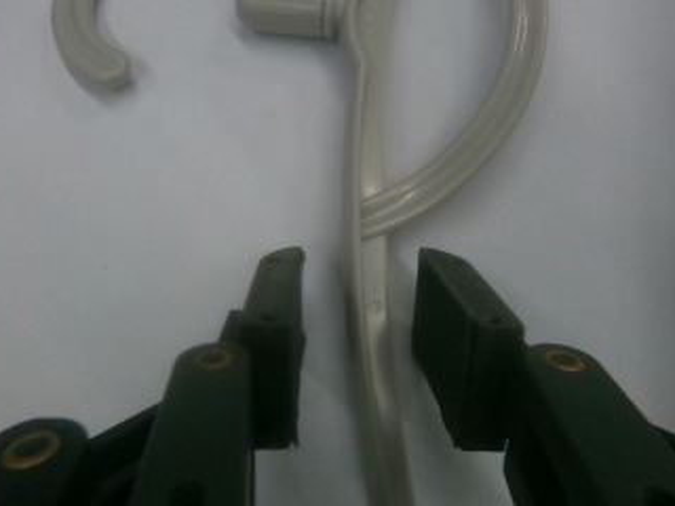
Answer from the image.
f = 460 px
what is distance between the spot at (81, 220) and the spot at (125, 258)
I need it in meters. Reply in plain English. In the real scene, the spot at (81, 220) and the spot at (125, 258) are separated by 0.016m, point to point.
In this picture, how far from the camera is the spot at (163, 138), in meters? Reply in plain English. Measured from the camera, the spot at (163, 138) is 0.123m away.
Work out how far the spot at (144, 114) is from the camera's viewpoint. I need it in meters. Reply in plain English. The z-distance from the camera to the spot at (144, 114) is 0.125m.
